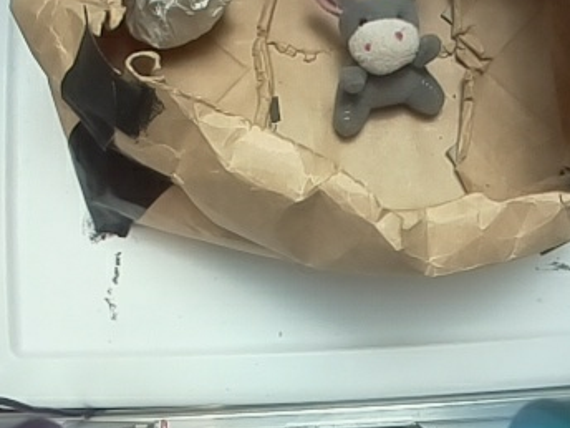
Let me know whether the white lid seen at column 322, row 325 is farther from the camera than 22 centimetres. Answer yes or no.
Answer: yes
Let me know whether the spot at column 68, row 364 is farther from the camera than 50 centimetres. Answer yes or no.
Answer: no
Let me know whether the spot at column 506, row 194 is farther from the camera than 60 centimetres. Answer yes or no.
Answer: no
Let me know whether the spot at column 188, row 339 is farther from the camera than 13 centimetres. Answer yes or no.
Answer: yes
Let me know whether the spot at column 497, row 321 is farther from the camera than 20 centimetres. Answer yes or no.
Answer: yes
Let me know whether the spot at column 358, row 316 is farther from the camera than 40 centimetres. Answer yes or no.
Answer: no
